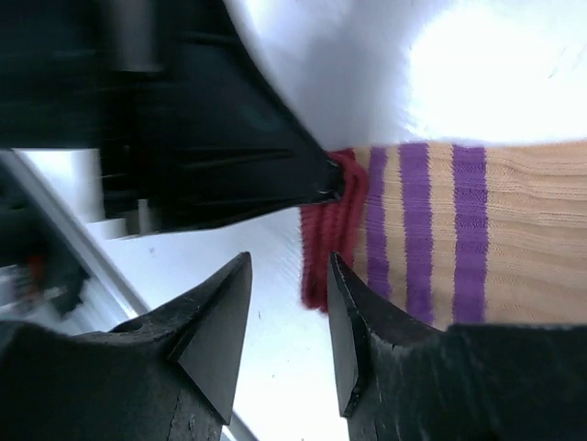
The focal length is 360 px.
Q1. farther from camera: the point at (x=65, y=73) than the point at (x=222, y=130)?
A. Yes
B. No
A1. B

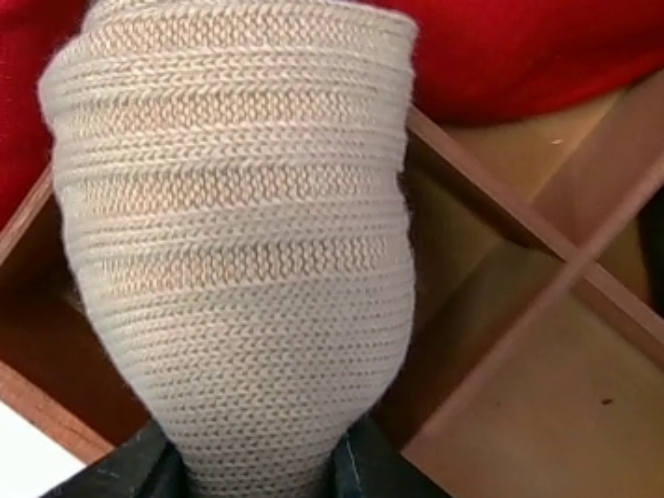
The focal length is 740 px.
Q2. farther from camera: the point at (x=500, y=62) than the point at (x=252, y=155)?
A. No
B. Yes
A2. B

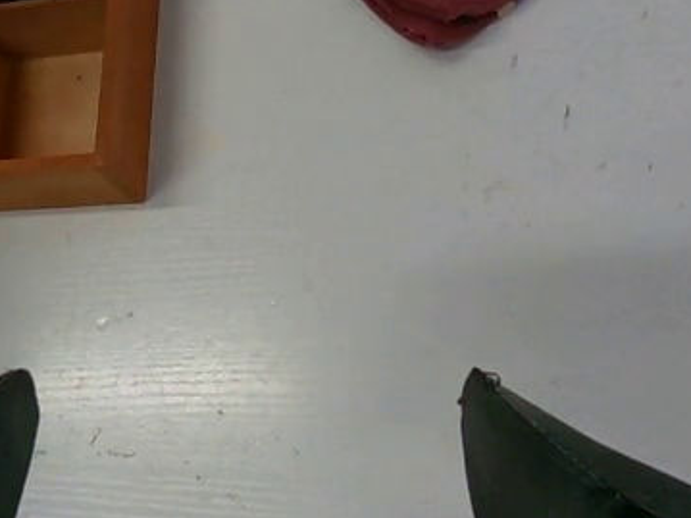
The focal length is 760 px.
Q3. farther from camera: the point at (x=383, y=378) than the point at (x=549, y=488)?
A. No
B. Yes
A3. B

